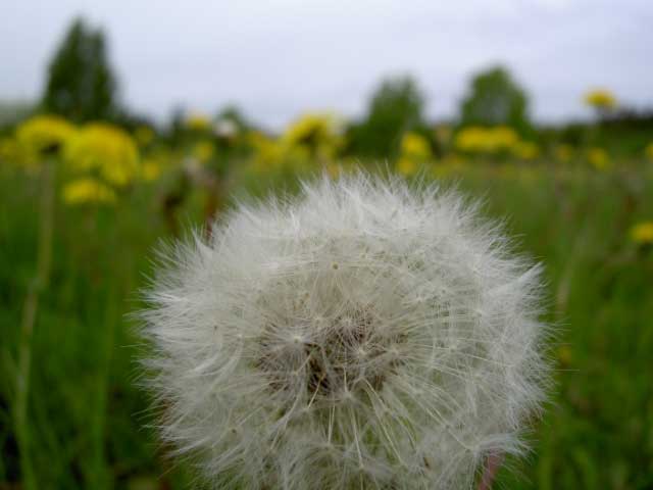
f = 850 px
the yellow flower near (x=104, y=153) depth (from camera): 0.43 m
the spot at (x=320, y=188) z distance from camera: 0.26 m
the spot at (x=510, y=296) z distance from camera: 0.25 m
